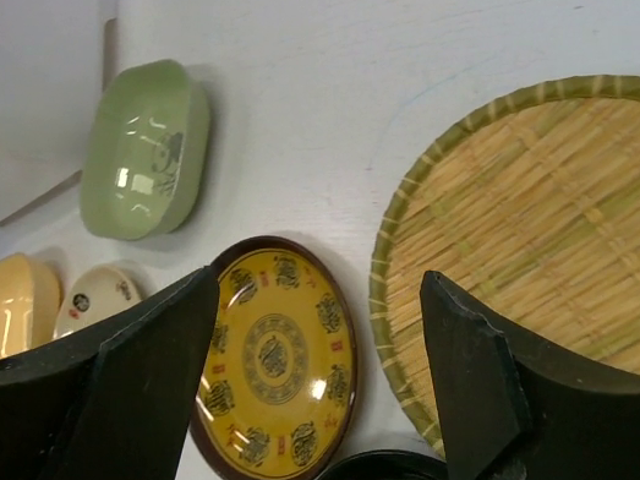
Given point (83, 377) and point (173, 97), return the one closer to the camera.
Point (83, 377).

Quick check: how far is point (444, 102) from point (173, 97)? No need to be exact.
25 cm.

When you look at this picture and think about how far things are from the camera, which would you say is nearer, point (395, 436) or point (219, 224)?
Point (395, 436).

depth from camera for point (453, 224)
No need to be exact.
23 cm.

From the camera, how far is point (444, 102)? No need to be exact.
26 cm.

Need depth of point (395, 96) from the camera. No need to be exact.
28 cm.

